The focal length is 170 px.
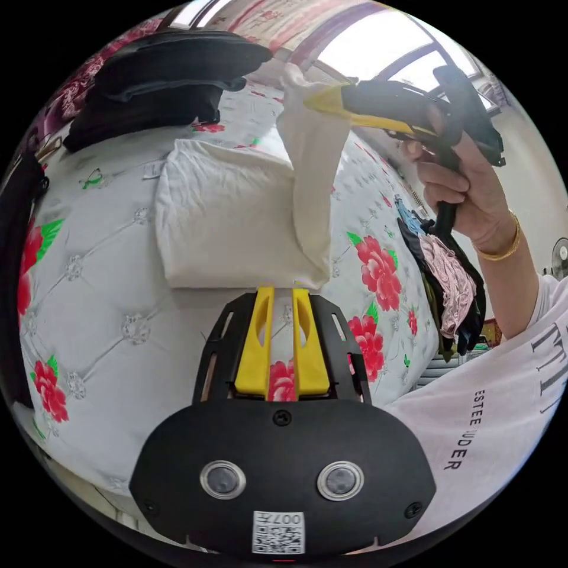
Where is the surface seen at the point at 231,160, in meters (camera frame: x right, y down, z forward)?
(-0.106, -0.249, 0.257)

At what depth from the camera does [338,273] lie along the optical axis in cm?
32.0

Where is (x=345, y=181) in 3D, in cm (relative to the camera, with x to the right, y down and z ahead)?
(20.8, -37.5, 49.5)

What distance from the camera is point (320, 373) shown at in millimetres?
67

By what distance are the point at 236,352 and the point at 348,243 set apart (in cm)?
37.0

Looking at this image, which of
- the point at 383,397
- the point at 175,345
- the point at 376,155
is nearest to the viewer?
the point at 175,345

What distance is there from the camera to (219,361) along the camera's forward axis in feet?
0.226

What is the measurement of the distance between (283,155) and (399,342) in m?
0.589

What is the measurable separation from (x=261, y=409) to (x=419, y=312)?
693 millimetres

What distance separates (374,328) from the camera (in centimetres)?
33.1

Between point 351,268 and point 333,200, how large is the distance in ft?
0.664

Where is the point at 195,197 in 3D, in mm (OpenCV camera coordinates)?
(-138, -138, 210)

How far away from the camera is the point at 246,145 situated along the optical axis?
0.317 m

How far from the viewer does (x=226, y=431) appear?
0.132ft

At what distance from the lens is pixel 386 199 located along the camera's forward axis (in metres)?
0.698

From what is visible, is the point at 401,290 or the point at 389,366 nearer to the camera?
the point at 389,366

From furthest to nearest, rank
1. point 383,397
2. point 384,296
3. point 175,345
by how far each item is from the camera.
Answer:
point 384,296, point 383,397, point 175,345

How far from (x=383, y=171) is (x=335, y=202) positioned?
1.161 m

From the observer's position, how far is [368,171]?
73.8cm

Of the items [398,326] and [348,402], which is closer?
[348,402]

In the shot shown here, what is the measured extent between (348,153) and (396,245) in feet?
1.939

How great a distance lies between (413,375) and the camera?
37.8 centimetres

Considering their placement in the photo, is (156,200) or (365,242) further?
(365,242)
